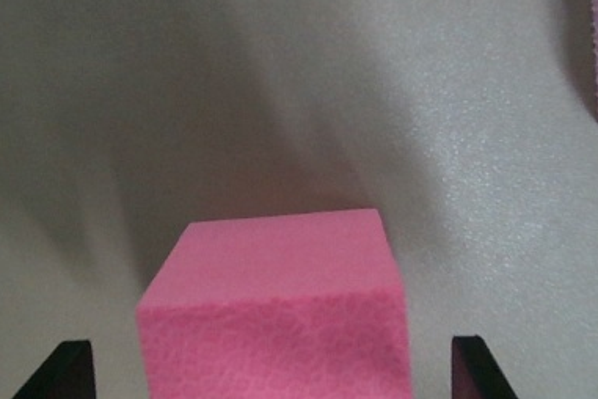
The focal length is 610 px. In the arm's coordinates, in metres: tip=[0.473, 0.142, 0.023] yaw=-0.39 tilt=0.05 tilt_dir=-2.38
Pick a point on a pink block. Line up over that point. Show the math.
Pink block: at (273, 330)
Where the gripper would land: (274, 346)
Offset right in the picture ≈ 0.002 m
Offset up in the picture ≈ 0.021 m
Picture right, in the arm's axes = (cos(yaw), sin(yaw)) = (cos(-0.39), sin(-0.39)) = (0.925, -0.380)
Picture up, in the arm's axes = (-sin(yaw), cos(yaw)) = (0.380, 0.925)
Move = offset right × picture right + offset up × picture up = 0.002 × (0.925, -0.380) + 0.021 × (0.380, 0.925) = (0.010, 0.019) m
Goal = tip + move = (0.473, 0.142) + (0.010, 0.019) = (0.483, 0.161) m
Distance to move = √(0.010² + 0.019²) = 0.021 m
Already lined up (within 0.02 m)? 0.021 ≥ 0.02, so no
